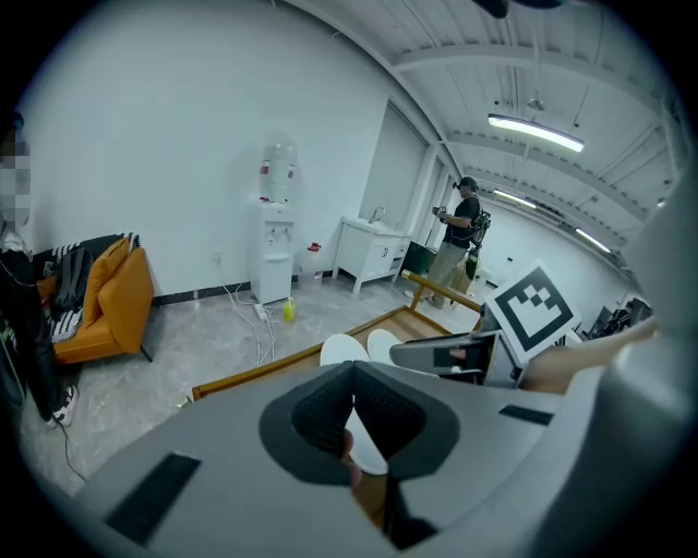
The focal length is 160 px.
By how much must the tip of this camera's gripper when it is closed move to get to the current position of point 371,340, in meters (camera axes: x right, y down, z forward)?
(0.051, 0.099, 0.286)

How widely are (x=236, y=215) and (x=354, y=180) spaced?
1.315 m

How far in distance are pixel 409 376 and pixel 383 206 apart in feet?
8.760

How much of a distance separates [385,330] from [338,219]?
165.8 cm

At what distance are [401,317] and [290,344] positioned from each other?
2.850 feet

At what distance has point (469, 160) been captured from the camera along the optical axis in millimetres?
2922

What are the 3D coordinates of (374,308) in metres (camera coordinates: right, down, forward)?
(0.292, 0.316, 1.762)

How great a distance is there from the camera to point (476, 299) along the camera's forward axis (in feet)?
9.228

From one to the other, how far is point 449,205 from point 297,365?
5222 mm

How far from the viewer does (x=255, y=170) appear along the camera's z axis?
1.044 metres

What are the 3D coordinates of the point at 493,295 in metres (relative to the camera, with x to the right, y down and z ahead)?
(0.123, 0.013, 0.112)

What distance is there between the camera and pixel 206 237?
1.031 meters

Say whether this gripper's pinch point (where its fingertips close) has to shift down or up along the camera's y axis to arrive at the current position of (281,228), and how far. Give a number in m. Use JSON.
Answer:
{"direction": "up", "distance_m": 0.453}

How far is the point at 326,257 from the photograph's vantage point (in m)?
2.002

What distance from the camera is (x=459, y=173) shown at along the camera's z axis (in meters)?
3.487

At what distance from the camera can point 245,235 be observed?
1253 mm

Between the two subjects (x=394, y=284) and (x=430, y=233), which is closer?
(x=394, y=284)

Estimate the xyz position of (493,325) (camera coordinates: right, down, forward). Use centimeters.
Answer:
(12.5, 3.9, 11.1)

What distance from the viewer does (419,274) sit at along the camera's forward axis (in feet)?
9.205

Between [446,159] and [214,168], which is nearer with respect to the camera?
[214,168]

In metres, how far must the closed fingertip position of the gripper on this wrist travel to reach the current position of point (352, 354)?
0.263

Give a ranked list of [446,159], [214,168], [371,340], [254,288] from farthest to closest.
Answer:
1. [446,159]
2. [254,288]
3. [214,168]
4. [371,340]

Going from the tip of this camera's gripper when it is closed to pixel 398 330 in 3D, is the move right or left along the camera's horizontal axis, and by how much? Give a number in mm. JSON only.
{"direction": "right", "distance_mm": 146}

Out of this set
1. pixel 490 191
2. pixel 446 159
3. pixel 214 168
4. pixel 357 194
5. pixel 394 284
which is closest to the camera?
pixel 214 168

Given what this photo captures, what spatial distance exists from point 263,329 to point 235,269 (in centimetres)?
63.5

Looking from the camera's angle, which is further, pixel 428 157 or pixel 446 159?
pixel 446 159

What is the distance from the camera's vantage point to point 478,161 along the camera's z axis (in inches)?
109.11
